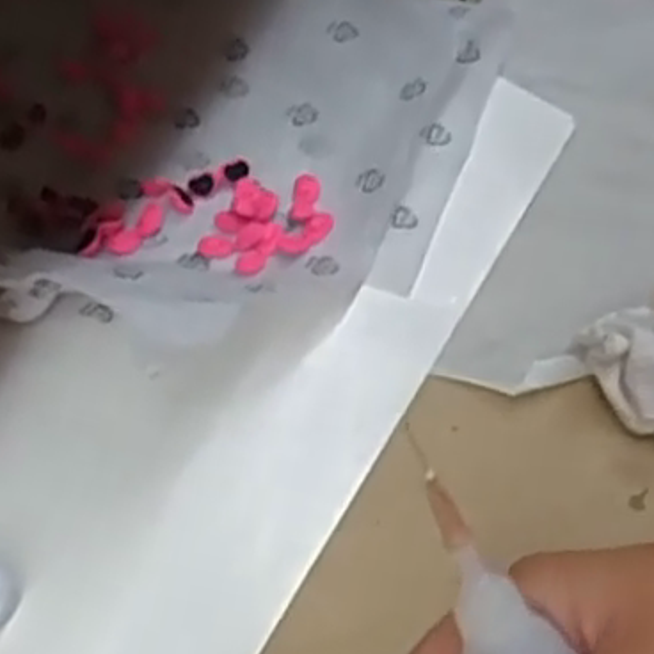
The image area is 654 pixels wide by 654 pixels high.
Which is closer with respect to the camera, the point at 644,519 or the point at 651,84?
the point at 644,519

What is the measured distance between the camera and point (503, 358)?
16.48 inches

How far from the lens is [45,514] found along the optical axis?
0.380 metres

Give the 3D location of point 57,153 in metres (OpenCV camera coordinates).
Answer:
(-0.102, -0.065, 0.464)

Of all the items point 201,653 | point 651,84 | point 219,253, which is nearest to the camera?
point 201,653

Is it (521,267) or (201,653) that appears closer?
(201,653)

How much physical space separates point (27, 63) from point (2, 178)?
0.064m

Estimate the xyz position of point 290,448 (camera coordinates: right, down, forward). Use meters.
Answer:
(-0.012, 0.040, 0.395)

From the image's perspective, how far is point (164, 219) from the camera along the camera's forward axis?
1.459ft

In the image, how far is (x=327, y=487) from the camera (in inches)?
15.52

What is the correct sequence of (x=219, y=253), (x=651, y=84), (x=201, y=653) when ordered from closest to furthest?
1. (x=201, y=653)
2. (x=219, y=253)
3. (x=651, y=84)

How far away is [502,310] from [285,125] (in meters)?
0.112

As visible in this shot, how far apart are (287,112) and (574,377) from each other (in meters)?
0.154

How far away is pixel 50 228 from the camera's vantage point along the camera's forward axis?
1.440ft

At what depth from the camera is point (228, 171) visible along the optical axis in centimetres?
44.9

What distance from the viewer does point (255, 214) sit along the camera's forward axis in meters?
0.436

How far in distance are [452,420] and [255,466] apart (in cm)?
6.9

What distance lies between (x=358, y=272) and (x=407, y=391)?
4.8cm

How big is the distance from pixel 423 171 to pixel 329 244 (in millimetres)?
51

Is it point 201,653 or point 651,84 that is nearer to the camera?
point 201,653

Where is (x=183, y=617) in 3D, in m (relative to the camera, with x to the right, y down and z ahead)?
(-0.045, 0.092, 0.377)

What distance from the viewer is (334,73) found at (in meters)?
0.469

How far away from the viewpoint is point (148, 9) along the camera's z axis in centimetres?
52.1
